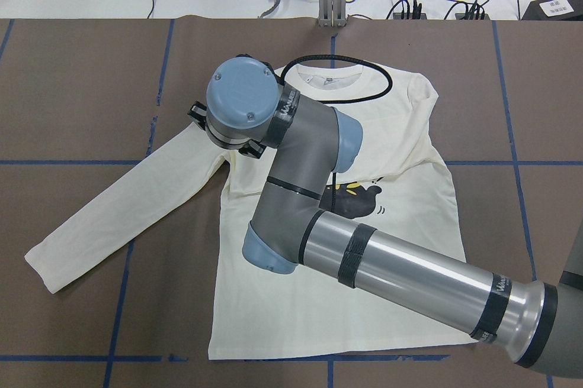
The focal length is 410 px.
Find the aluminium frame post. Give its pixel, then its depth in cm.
(332, 13), 98.9 cm
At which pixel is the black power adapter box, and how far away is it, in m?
(566, 10), 1.116 m
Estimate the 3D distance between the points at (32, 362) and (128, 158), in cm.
42.8
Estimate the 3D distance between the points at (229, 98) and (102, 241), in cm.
55.2
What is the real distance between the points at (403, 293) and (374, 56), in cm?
71.6
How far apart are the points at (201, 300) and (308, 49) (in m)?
0.641
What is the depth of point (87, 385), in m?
0.735
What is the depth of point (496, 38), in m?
1.026
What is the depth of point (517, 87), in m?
0.979
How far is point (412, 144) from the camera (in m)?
0.894
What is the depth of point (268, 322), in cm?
77.7
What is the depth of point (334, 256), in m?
0.489
